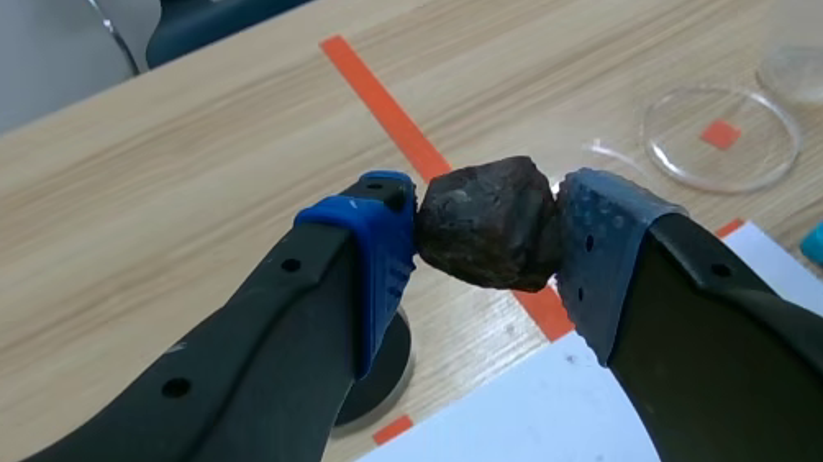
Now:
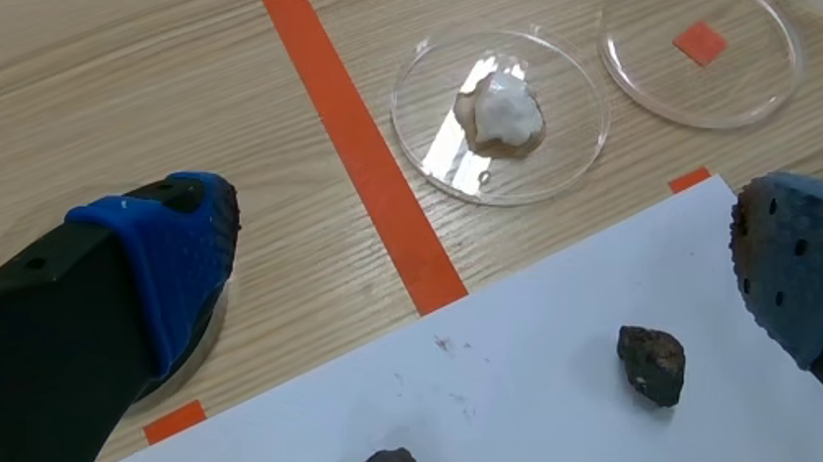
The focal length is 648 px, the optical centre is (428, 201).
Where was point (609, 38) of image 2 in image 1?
[651, 141]
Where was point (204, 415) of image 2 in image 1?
[411, 423]
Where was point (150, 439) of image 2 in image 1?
[377, 443]
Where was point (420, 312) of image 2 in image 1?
[550, 340]
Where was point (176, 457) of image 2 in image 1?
[397, 452]
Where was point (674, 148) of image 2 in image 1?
[714, 208]
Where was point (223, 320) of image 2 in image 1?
[414, 360]
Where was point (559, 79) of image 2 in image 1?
[621, 173]
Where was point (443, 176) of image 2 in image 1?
hidden
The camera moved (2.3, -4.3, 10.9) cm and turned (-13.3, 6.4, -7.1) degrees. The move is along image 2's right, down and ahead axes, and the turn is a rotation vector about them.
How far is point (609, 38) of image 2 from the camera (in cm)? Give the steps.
In image 1: (651, 141)
Lens distortion: small
Corrected for the turn = (651, 141) rotated by (13.3, -6.4, 7.1) degrees = (596, 13)
Disparity in y = 13 - 38 = -25 px
Pixels from centre = 13 - 201 = -188 px
Depth = (focal length · move down - pixels from centre · move ahead) / disparity = (648 · (-4.3) - (-188) · 10.9) / (-25) = (-2786.4 - (-2049.2)) / (-25) = -737.2 / (-25) = 29.5 cm
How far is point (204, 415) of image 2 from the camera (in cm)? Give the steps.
In image 1: (411, 423)
Lens distortion: small
Corrected for the turn = (411, 423) rotated by (13.3, -6.4, 7.1) degrees = (323, 258)
Disparity in y = 258 - 415 = -157 px
Pixels from centre = 258 - 201 = 57 px
Depth = (focal length · move down - pixels from centre · move ahead) / disparity = (648 · (-4.3) - 57 · 10.9) / (-157) = (-2786.4 - 621.3) / (-157) = -3407.7 / (-157) = 21.7 cm
